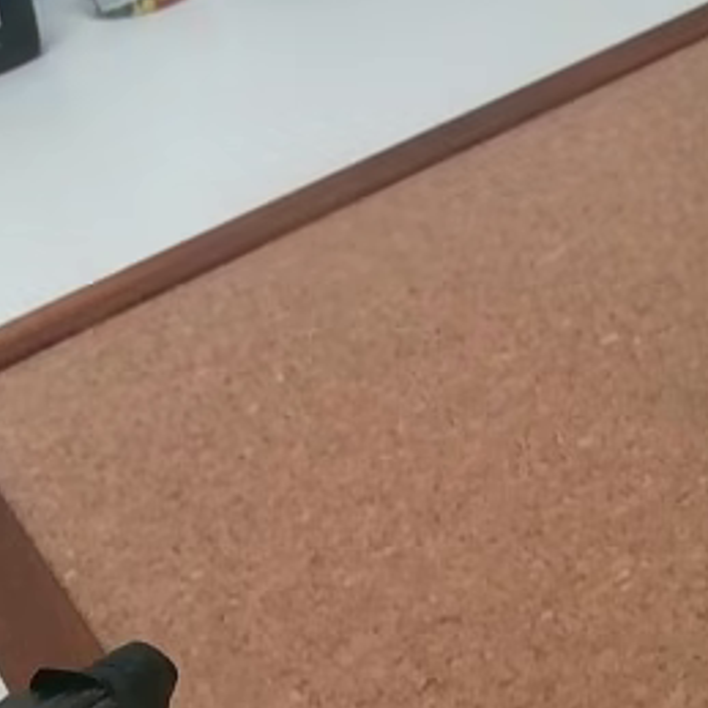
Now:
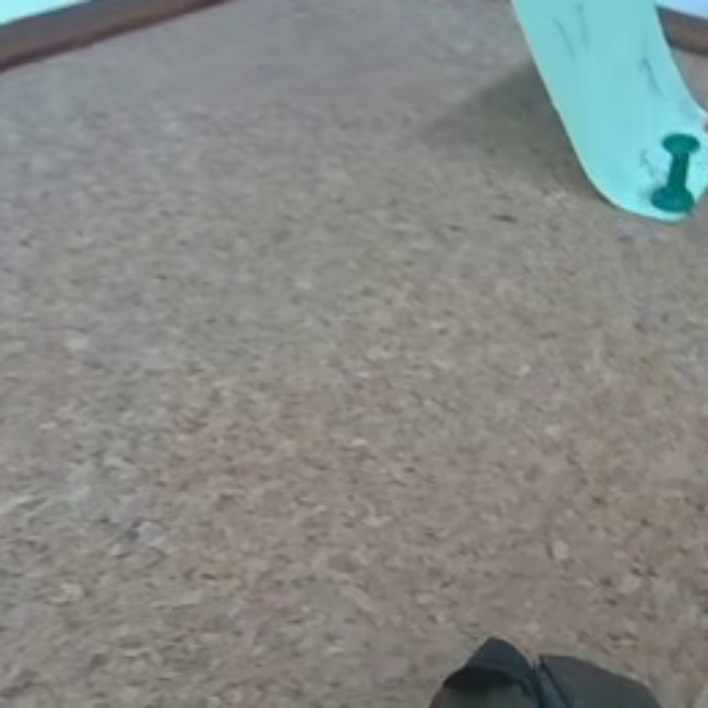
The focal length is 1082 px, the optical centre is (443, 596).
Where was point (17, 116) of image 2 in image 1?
[663, 96]
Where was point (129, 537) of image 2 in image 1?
out of view
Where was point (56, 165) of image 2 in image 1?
[697, 126]
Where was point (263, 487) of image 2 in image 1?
out of view
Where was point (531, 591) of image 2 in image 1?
out of view
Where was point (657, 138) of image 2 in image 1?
out of view
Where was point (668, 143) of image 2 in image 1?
out of view
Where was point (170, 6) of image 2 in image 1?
out of view
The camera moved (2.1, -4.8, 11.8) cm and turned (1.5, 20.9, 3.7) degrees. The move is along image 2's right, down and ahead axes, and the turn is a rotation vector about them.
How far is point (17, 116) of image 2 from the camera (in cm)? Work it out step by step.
In image 1: (663, 96)
Lens distortion: too large to triangulate
Depth ≈ 21.2 cm
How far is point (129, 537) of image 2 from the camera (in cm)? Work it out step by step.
In image 1: out of view, so can't triangulate
Depth ≈ 12.9 cm
